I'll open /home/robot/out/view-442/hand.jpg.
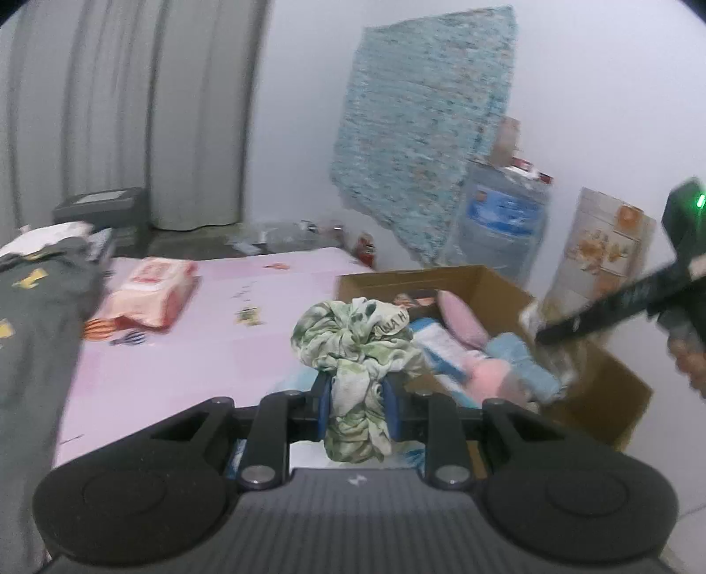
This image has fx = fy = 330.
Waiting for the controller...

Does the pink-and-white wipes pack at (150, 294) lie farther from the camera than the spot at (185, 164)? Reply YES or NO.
NO
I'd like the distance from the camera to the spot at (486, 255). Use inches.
35.6
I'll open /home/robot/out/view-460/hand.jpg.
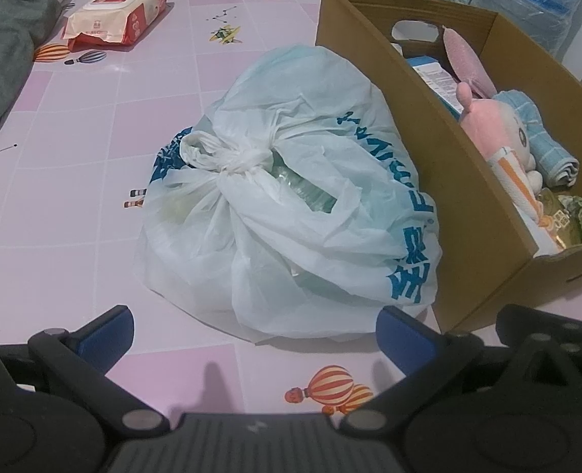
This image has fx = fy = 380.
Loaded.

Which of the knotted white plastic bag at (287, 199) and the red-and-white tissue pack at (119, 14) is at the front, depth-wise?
knotted white plastic bag
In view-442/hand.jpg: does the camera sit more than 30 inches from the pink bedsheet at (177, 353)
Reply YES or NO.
NO
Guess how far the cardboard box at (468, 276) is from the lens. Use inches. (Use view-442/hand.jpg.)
22.3
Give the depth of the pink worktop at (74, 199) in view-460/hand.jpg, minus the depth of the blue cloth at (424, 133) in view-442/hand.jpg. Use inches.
-41.6
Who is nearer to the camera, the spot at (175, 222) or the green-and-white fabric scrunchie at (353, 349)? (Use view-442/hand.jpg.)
green-and-white fabric scrunchie at (353, 349)
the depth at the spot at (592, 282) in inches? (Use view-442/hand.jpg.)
25.8
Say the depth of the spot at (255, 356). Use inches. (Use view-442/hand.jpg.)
17.7
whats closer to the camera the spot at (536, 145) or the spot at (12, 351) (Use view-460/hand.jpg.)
spot at (12, 351)
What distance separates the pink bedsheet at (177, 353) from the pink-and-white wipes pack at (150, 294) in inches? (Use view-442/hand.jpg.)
4.7
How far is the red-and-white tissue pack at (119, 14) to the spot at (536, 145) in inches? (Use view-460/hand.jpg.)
22.5
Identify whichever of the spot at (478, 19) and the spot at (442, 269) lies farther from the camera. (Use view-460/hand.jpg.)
spot at (478, 19)
